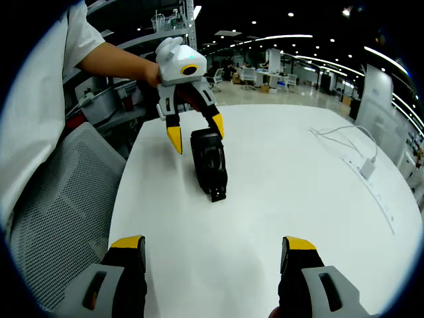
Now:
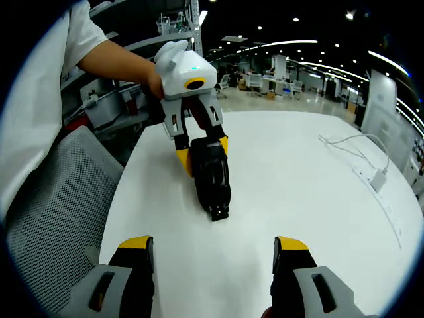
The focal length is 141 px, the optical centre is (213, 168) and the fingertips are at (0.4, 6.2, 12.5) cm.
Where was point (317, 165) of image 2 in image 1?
[306, 154]
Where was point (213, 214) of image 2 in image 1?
[213, 195]
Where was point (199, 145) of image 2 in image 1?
[198, 135]
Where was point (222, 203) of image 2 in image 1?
[220, 186]
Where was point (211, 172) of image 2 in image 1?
[210, 158]
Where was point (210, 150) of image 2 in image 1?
[208, 139]
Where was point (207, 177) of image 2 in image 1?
[206, 163]
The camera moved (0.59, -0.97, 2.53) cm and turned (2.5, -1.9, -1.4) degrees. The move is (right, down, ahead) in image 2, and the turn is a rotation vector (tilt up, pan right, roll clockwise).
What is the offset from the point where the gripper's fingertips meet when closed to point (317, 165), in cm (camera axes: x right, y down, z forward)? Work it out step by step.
Match in image 1: (306, 154)
Lens distortion: too large to triangulate
Estimated depth ≈ 24.3 cm
Right of the camera ≈ 22.2 cm
Down from the camera ≈ -0.5 cm
Offset = (right, down, depth) - fingertips = (22.2, -0.5, 24.3) - (0.4, 6.2, 12.5) = (21.8, -6.7, 11.8) cm
If I closed now, would that point be between the fingertips? no
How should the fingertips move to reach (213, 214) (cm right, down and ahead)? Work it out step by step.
Match in image 1: (213, 195)
Lens distortion: too large to triangulate
Estimated depth ≈ 18.6 cm
Right of the camera ≈ 0.0 cm
Down from the camera ≈ 6.3 cm
Offset = (right, down, depth) - fingertips = (0.0, 6.3, 18.6) - (0.4, 6.2, 12.5) = (-0.4, 0.1, 6.1) cm
If I closed now, would that point be between the fingertips? no
